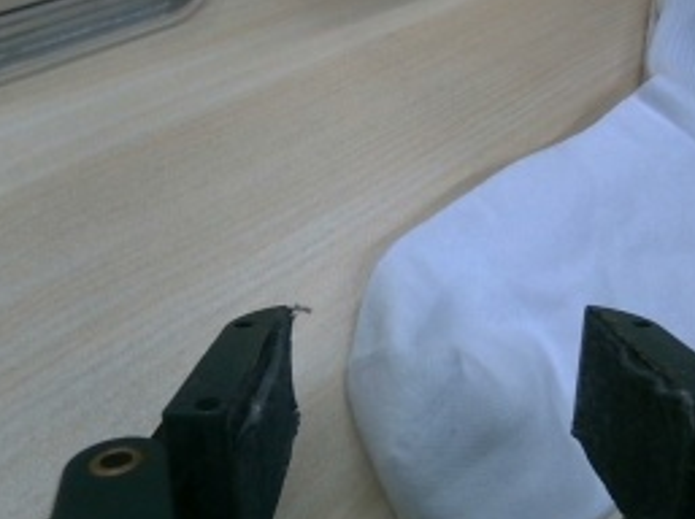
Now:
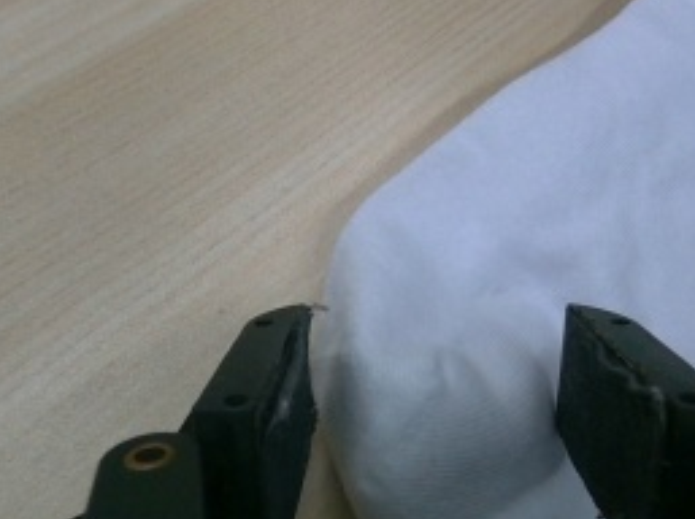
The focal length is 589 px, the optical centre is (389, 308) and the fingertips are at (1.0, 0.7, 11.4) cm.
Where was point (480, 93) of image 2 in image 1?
[489, 170]
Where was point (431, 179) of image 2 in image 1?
[450, 228]
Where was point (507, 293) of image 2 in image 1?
[509, 320]
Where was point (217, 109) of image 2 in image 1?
[244, 181]
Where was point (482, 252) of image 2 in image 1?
[491, 287]
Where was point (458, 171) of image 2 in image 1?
[471, 224]
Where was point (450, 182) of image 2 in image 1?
[465, 232]
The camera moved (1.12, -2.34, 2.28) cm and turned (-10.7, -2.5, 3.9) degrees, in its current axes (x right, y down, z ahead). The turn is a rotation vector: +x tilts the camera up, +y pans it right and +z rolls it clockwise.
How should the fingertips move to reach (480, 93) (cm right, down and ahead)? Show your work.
Match in image 1: (489, 170)
Lens distortion: small
Corrected for the turn = (489, 170) rotated by (10.7, 2.5, -3.9) degrees = (509, 37)
Disparity in y = 37 - 93 = -56 px
Pixels from centre = 37 - 308 = -271 px
Depth = (focal length × move down - pixels from centre × move ahead) / disparity = (589 × (-2.34) - (-271) × 2.28) / (-56) = (-1378.26 - (-617.88)) / (-56) = -760.38 / (-56) = 13.6 cm
Right of the camera = (x - centre x) × depth / focal length = (480 - 389) × 13.6 / 589 = 2.1 cm
Down from the camera = (y - centre y) × depth / focal length = (93 - 308) × 13.6 / 589 = -5.0 cm
Offset = (right, down, depth) - fingertips = (2.1, -5.0, 13.6) - (1.0, 0.7, 11.4) = (1.1, -5.7, 2.2) cm
Between the fingers? no
